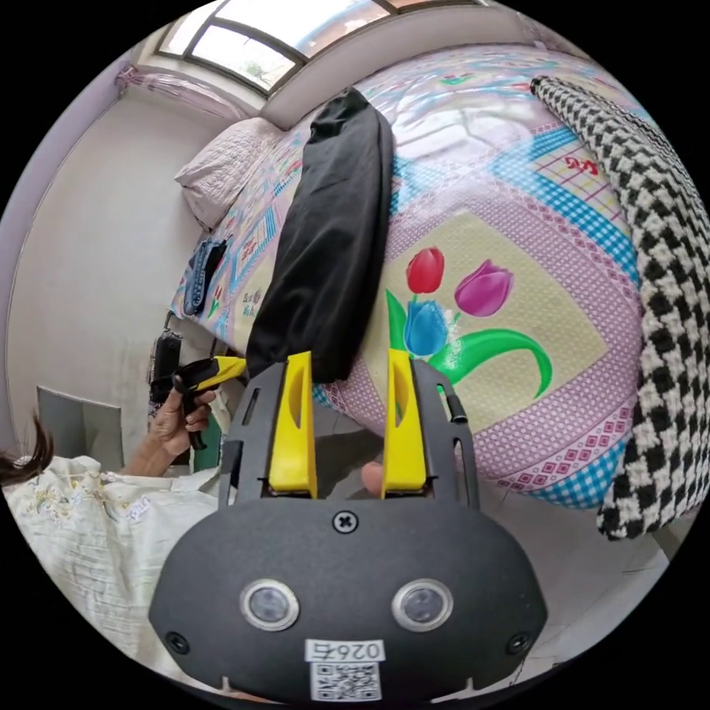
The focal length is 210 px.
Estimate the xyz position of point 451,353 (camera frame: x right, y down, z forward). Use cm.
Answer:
(9.2, -0.2, 19.3)

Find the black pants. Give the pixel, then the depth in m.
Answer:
(328, 239), 0.280 m

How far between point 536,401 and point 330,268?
27.8cm

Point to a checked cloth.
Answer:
(664, 277)

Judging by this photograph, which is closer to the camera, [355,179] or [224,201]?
[355,179]

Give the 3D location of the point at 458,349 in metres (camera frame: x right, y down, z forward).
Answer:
(0.098, -0.006, 0.189)

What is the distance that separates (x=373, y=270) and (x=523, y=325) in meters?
0.180

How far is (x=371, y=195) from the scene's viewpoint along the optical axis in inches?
10.47

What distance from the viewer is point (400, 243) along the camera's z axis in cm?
24.9

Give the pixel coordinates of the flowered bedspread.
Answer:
(519, 323)

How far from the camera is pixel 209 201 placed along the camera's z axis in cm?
126.3

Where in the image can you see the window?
(290, 25)

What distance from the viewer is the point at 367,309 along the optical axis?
0.259 metres

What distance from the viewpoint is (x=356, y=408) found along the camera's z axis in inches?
9.76

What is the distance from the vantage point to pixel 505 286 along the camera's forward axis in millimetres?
168

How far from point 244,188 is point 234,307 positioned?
154.2 cm

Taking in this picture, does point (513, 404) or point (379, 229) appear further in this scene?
point (379, 229)

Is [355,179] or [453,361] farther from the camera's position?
[355,179]

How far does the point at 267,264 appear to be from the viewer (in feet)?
1.571

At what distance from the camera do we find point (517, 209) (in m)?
0.161

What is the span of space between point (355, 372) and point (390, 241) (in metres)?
0.175
